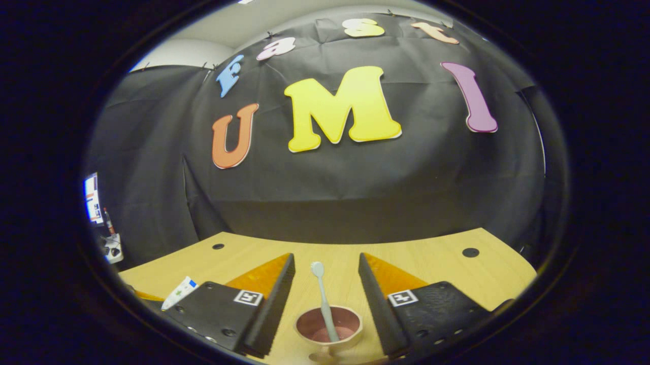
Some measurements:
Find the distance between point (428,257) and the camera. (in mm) about 318 mm
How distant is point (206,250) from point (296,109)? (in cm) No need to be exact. about 65 cm
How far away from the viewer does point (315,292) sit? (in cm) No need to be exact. about 28 cm
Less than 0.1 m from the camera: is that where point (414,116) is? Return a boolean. false
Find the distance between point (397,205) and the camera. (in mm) about 427 mm
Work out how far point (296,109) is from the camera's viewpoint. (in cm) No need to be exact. about 46 cm
